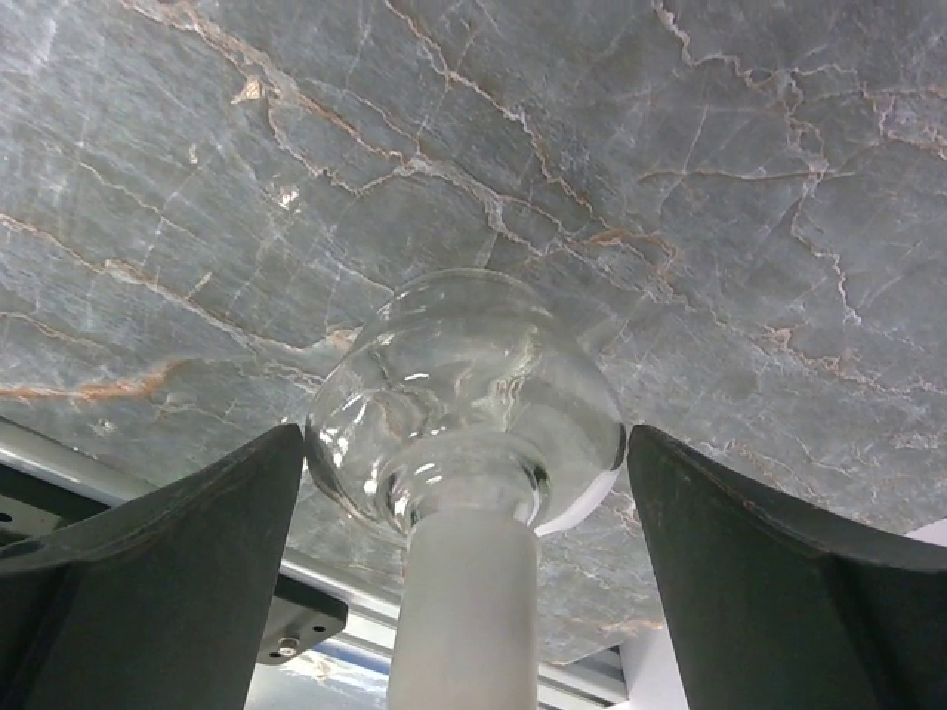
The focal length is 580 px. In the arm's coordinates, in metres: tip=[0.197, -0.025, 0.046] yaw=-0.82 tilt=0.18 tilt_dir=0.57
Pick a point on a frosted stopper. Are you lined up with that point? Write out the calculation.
Frosted stopper: at (465, 642)
Going straight down, the gripper lands at: (459, 345)
Offset right in the picture ~ -0.002 m
Offset up in the picture ~ 0.008 m (as if seen from straight overhead; perspective puts the point's pixel below the landing spot)
Picture right, in the arm's axes = (cos(yaw), sin(yaw)) = (cos(-0.82), sin(-0.82)) = (0.682, -0.731)
Picture up, in the arm's axes = (-sin(yaw), cos(yaw)) = (0.731, 0.682)
Move = offset right * picture right + offset up * picture up = -0.002 * (0.682, -0.731) + 0.008 * (0.731, 0.682) = (0.004, 0.007) m
New position = tip + move = (0.197, -0.025) + (0.004, 0.007) = (0.201, -0.018) m
Length of the move = sqrt(0.004**2 + 0.007**2) = 0.008 m
Lined up (within 0.02 m)? 0.008 < 0.02, so yes
